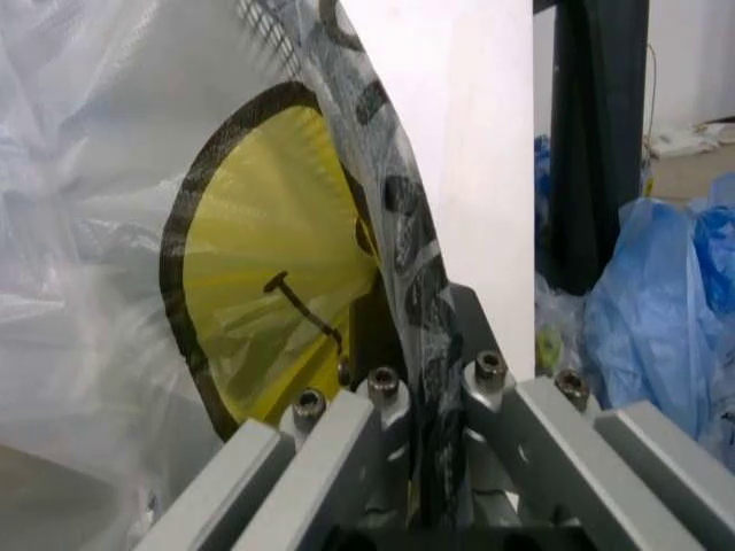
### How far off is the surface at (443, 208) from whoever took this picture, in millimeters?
369 millimeters, roughly.

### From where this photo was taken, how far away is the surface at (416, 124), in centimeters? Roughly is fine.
I'd estimate 35 centimeters.

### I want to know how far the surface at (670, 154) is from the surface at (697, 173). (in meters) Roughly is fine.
Estimated: 0.28 meters.

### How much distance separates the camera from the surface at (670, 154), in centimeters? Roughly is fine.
208 centimeters, roughly.

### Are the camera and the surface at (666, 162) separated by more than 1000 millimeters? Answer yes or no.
yes

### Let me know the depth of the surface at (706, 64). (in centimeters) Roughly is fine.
202 centimeters from the camera.

